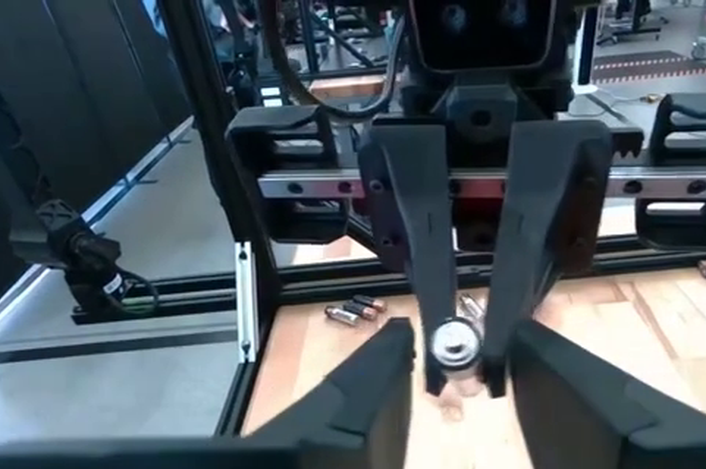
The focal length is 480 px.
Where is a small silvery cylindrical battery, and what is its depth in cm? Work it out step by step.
Location: (454, 339)
Opposite edges: (454, 318), (456, 387)
Apparent size = √((456 − 454)² + (387 − 318)²) = 69 px
Actual size ≈ 1.7 cm
Distance = focal length × actual size / apparent size = 480 × 1.7 / 69 = 11.8 cm
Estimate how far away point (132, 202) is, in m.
3.23
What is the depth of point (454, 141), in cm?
17.1
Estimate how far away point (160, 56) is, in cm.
365.9
